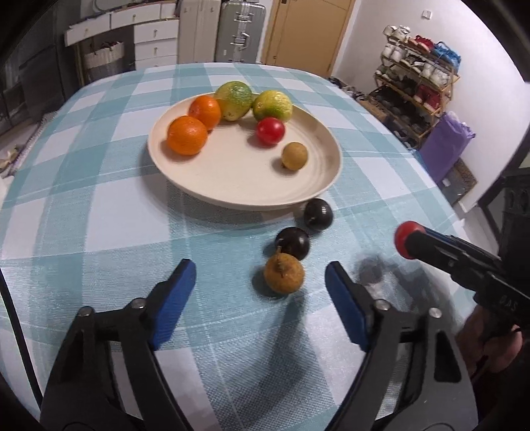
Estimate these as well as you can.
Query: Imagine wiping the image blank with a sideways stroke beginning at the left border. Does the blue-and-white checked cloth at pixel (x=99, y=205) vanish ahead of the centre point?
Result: yes
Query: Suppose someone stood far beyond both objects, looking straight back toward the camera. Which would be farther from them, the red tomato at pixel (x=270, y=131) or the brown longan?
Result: the brown longan
